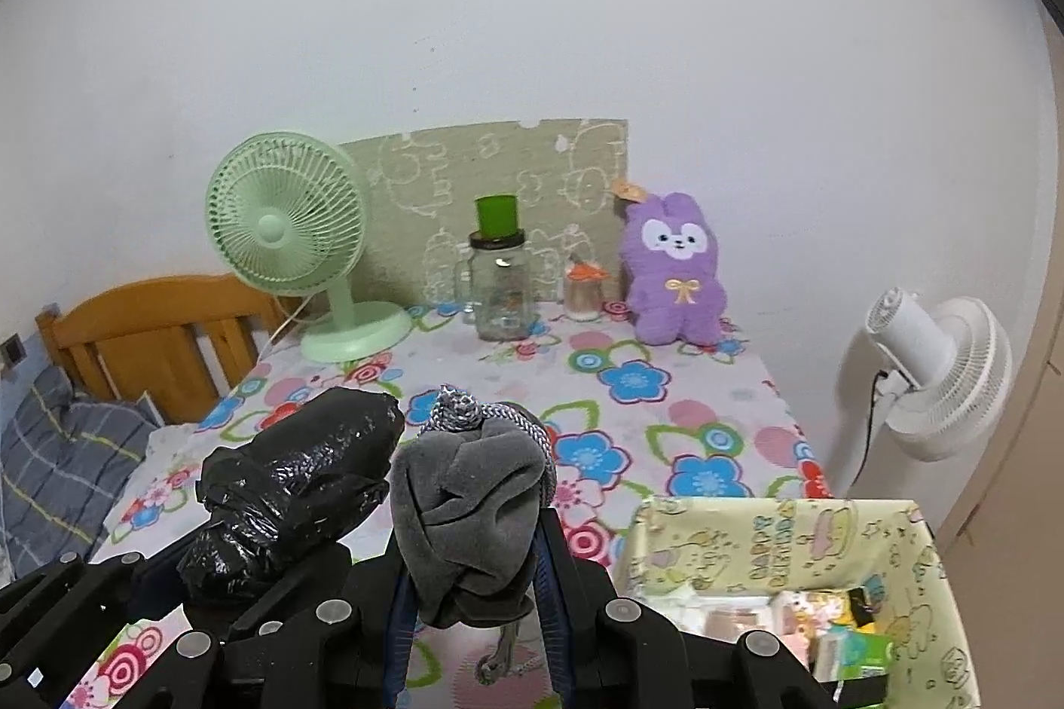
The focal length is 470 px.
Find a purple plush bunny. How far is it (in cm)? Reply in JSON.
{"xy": [669, 248], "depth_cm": 53.1}
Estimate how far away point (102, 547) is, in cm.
35.4
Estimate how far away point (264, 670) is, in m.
0.07
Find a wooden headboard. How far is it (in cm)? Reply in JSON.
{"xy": [129, 343], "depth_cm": 86.5}
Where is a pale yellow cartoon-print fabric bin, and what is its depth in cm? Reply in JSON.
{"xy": [741, 547], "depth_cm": 22.6}
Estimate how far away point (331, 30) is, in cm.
49.9
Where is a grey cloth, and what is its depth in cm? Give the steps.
Pixel: (464, 489)
Opposite edges: (393, 524), (536, 521)
Span in pixels = sqrt((536 - 393)^2 + (524 - 521)^2) = 143 px
Real span ≈ 2.9 cm
Depth = focal length * real span / span in pixels = 470 * 2.9 / 143 = 9.5 cm
